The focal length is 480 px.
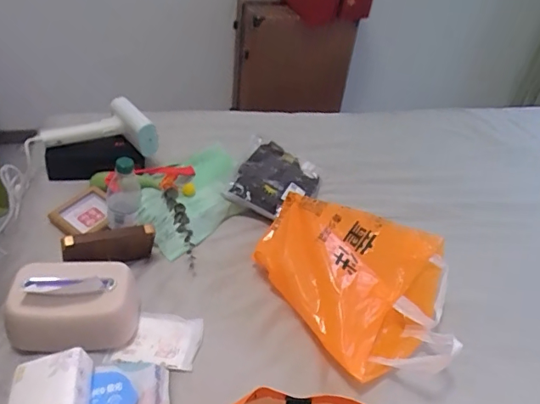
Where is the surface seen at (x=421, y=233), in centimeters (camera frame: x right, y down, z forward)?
(27.7, 5.8, 87.1)

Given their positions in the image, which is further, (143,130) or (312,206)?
(143,130)

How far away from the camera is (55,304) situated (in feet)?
2.40

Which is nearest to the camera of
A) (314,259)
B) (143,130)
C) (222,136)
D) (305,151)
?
(314,259)

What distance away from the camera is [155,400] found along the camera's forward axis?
2.284 feet

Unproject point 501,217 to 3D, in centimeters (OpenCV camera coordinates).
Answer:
(53.0, 3.6, 109.1)

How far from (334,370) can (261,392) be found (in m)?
0.24

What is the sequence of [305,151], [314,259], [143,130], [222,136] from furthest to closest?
[305,151], [222,136], [143,130], [314,259]

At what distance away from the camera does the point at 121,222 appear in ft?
2.94

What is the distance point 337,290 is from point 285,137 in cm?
66.6

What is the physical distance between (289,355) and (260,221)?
0.32 metres

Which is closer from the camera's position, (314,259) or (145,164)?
(314,259)

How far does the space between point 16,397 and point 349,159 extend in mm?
979

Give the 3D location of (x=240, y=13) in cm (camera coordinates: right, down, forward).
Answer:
(-10.8, -69.6, 175.7)

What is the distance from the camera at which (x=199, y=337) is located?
807 millimetres

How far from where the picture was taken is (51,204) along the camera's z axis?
3.493 ft

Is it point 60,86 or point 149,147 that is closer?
point 149,147

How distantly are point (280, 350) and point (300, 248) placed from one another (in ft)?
0.58

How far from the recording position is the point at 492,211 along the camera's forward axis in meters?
1.10

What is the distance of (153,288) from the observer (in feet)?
2.87

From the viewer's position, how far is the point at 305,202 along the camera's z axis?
907 millimetres

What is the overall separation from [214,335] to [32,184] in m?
0.59

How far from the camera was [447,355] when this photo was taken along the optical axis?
2.351 feet
